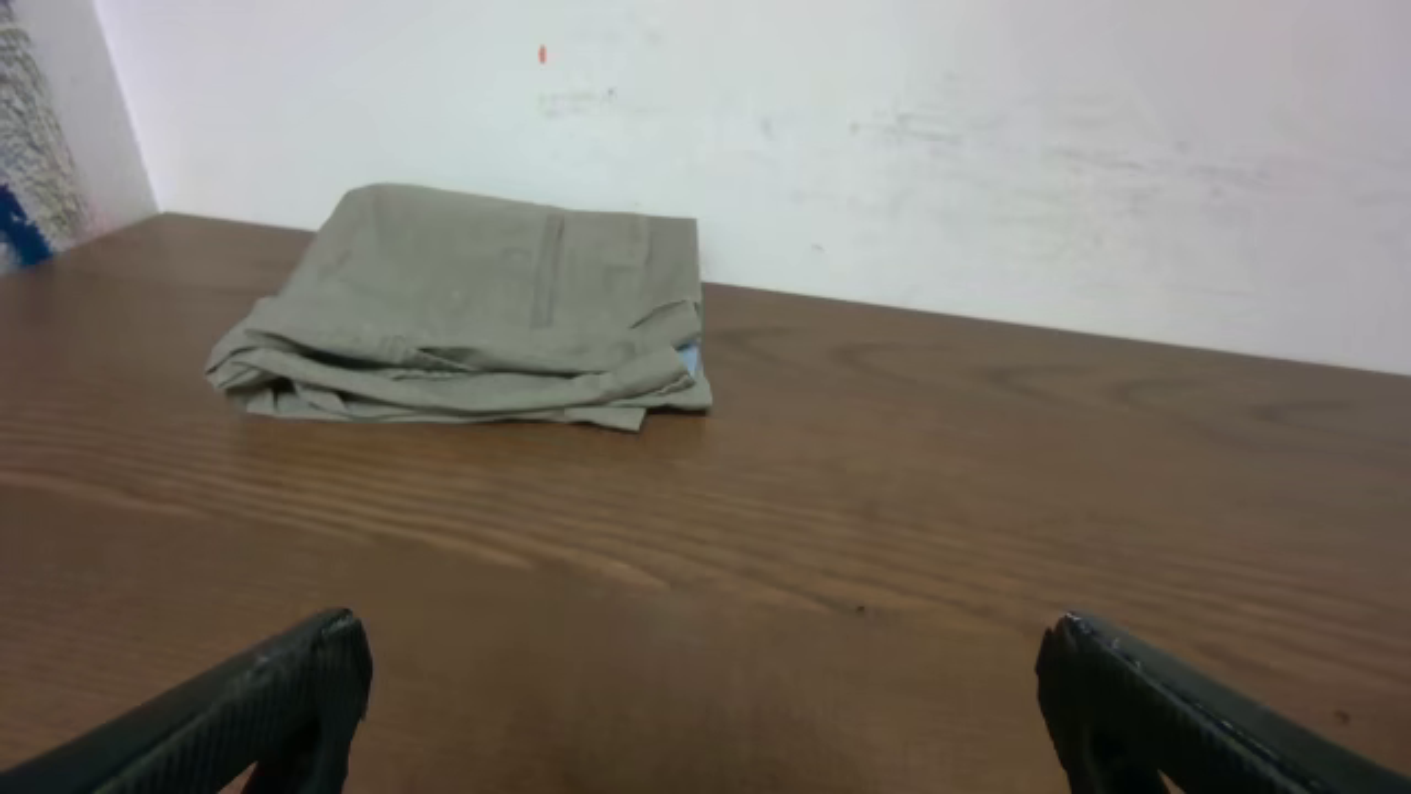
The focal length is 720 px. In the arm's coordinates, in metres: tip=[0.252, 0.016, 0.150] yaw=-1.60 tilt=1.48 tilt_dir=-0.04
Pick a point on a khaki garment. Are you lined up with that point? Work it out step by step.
Khaki garment: pixel (468, 307)
Going straight down, the gripper lands: below the image
Gap right in the image: about -0.148 m
Gap up in the image: about 0.379 m
Image right, in the arm's axes = (cos(yaw), sin(yaw)) = (cos(-1.60), sin(-1.60)) = (-0.029, -1.000)
Image up, in the arm's axes = (-sin(yaw), cos(yaw)) = (1.000, -0.029)
Move = gap right * image right + gap up * image up = -0.148 * (-0.029, -1.000) + 0.379 * (1.000, -0.029) = (0.383, 0.137) m
Target = tip + move = (0.252, 0.016) + (0.383, 0.137) = (0.635, 0.153) m
Length of the move = sqrt(0.383^2 + 0.137^2) = 0.407 m
Lined up (within 0.02 m)? 0.407 >= 0.02, so no
